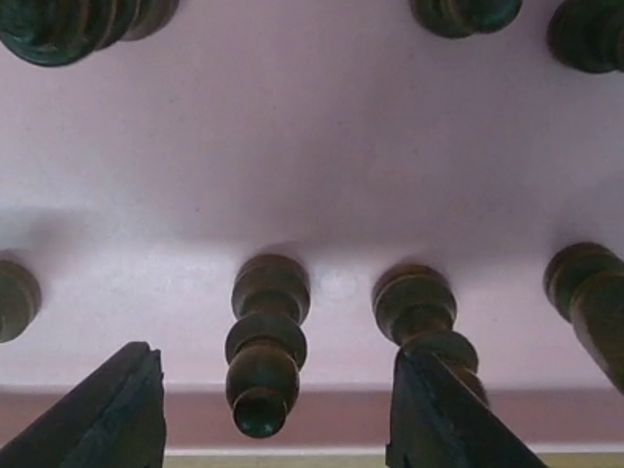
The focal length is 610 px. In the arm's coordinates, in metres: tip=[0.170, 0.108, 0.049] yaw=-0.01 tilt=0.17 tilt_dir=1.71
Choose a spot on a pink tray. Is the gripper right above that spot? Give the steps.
Pink tray: pixel (292, 117)
Going straight down, the gripper lands at: (284, 366)
Error right in the picture ≈ 0.001 m
Error up in the picture ≈ 0.034 m
Picture right, in the arm's axes = (cos(yaw), sin(yaw)) = (cos(-0.01), sin(-0.01)) = (1.000, -0.010)
Picture up, in the arm's axes = (-sin(yaw), cos(yaw)) = (0.010, 1.000)
Move = error right * picture right + error up * picture up = 0.001 * (1.000, -0.010) + 0.034 * (0.010, 1.000) = (0.001, 0.034) m
New position = tip + move = (0.170, 0.108) + (0.001, 0.034) = (0.171, 0.142) m
Distance to move = sqrt(0.001^2 + 0.034^2) = 0.034 m
Lined up (within 0.02 m)? 0.034 >= 0.02, so no
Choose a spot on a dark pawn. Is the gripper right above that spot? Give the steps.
Dark pawn: pixel (599, 33)
Going straight down, the gripper lands at: (284, 366)
Error right in the picture ≈ 0.052 m
Error up in the picture ≈ 0.053 m
Picture right, in the arm's axes = (cos(yaw), sin(yaw)) = (cos(-0.01), sin(-0.01)) = (1.000, -0.010)
Picture up, in the arm's axes = (-sin(yaw), cos(yaw)) = (0.010, 1.000)
Move = error right * picture right + error up * picture up = 0.052 * (1.000, -0.010) + 0.053 * (0.010, 1.000) = (0.053, 0.052) m
New position = tip + move = (0.170, 0.108) + (0.053, 0.052) = (0.223, 0.160) m
Distance to move = sqrt(0.053^2 + 0.052^2) = 0.074 m
Lined up (within 0.02 m)? 0.074 >= 0.02, so no
